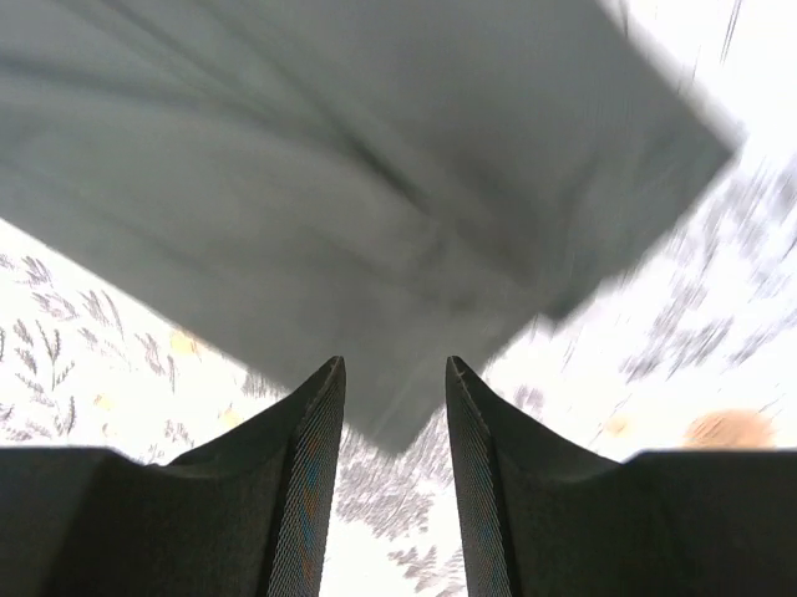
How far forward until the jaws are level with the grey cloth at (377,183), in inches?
3.3 inches
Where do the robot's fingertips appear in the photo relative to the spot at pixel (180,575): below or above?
above
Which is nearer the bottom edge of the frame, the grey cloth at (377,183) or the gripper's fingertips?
the gripper's fingertips
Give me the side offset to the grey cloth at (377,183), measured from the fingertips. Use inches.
left by 0.3 inches
